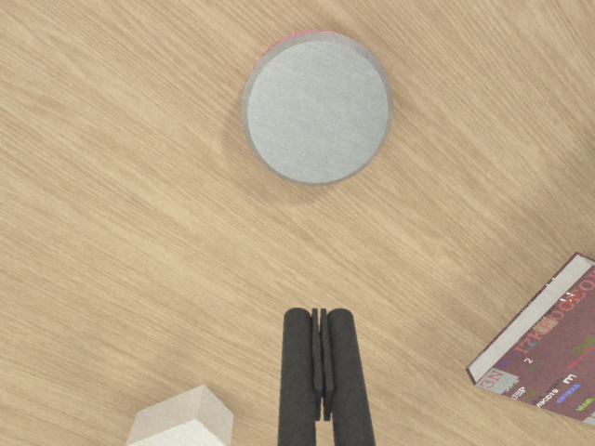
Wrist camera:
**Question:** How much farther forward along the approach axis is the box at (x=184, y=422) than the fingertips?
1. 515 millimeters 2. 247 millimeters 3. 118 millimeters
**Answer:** 3

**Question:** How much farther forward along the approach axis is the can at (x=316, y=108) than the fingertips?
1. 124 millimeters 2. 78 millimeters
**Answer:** 1

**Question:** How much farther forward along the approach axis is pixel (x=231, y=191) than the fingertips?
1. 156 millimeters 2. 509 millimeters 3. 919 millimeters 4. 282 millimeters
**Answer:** 1

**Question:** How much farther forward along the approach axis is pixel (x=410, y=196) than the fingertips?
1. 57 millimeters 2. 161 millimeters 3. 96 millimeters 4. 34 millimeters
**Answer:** 2

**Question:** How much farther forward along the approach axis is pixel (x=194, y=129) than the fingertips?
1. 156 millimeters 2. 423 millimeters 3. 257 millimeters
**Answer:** 1

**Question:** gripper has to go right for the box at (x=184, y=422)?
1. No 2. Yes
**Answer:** 1

